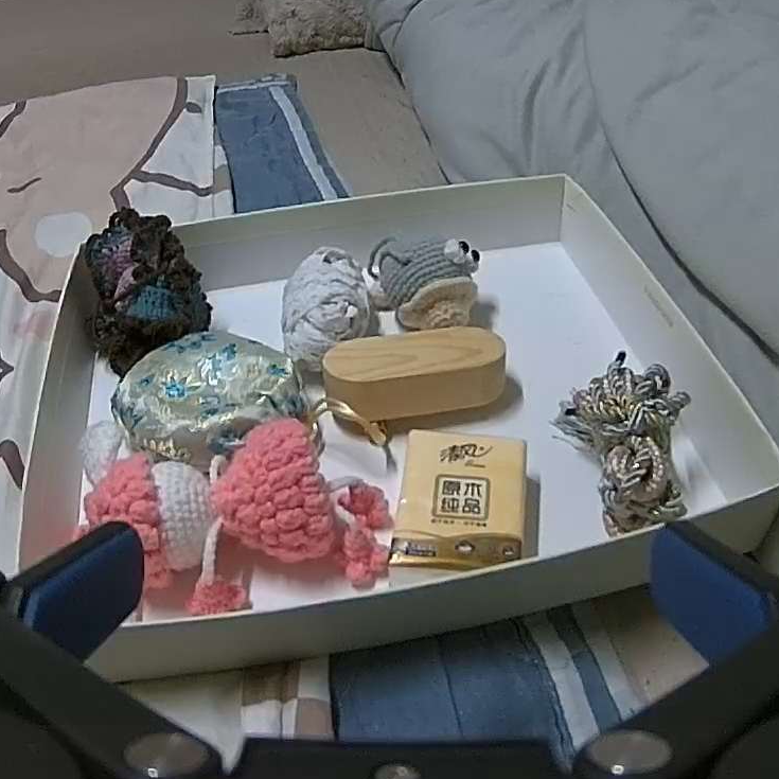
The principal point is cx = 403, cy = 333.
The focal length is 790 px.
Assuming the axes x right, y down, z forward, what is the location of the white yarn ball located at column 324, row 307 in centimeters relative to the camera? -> -4.1, -1.2, 40.6
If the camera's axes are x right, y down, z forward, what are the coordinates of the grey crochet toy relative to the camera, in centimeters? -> 0.8, -2.8, 42.3
